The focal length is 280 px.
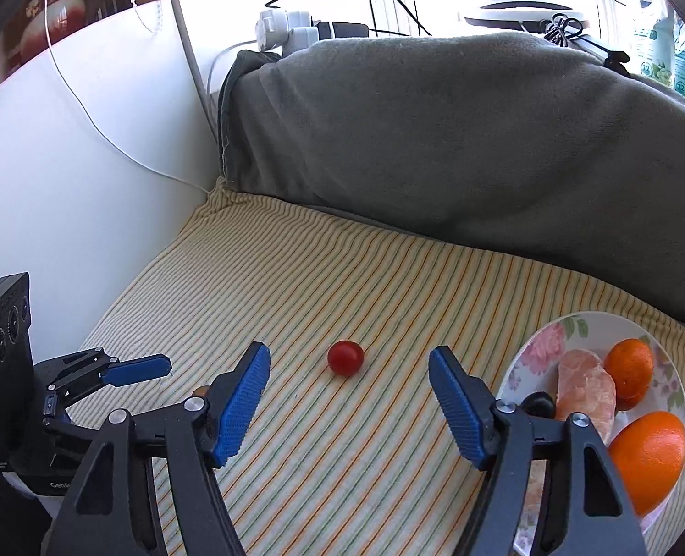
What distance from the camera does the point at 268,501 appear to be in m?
0.13

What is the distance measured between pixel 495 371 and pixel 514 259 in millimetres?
103

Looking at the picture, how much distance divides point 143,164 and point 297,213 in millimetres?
242

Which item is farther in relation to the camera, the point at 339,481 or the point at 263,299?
the point at 263,299

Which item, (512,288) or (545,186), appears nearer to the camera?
(545,186)

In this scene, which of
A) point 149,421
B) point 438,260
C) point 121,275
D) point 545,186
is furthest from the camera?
point 121,275

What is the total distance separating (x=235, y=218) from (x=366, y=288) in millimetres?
235

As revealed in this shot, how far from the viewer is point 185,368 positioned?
0.22 m

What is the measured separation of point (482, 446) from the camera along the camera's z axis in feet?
0.20

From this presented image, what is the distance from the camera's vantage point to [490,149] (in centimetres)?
17.1

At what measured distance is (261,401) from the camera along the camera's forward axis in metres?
0.19

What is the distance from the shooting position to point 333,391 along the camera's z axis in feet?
0.61

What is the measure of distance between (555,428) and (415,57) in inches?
8.44

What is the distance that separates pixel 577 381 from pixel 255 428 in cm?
21.1

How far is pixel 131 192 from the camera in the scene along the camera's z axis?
0.983 feet

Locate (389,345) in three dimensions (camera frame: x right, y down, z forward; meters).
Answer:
(0.034, 0.050, 0.201)

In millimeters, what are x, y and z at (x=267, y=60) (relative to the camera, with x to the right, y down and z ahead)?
(-105, -300, 295)

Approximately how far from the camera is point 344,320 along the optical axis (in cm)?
22.7

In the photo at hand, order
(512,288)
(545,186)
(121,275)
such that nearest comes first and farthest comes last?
(545,186) < (512,288) < (121,275)

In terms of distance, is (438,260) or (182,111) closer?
(438,260)

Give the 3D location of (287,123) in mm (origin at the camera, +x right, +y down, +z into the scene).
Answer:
(-61, -169, 273)

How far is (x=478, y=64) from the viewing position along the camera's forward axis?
0.416 feet

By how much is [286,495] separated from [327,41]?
34.6 centimetres
